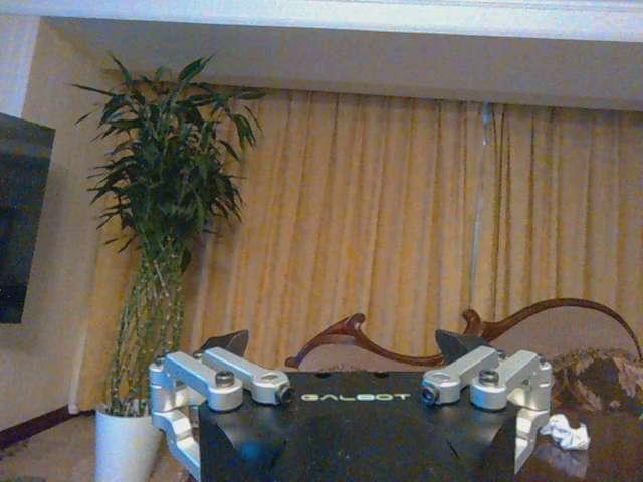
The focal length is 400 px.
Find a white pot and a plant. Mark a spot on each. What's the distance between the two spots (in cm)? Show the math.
White pot: pixel (128, 441), depth ≈ 176.0 cm
Plant: pixel (166, 181), depth ≈ 188.2 cm
Offset in the image plane ≈ 119.5 cm
Depth offset = 188.2 − 176.0 = 12.2 cm
Total distance = √(offset in the image plane² + depth offset²) = √(119.5² + 12.2²) = 120.1 cm
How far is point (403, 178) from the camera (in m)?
2.590
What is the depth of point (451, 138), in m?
2.601
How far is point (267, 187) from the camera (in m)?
2.653
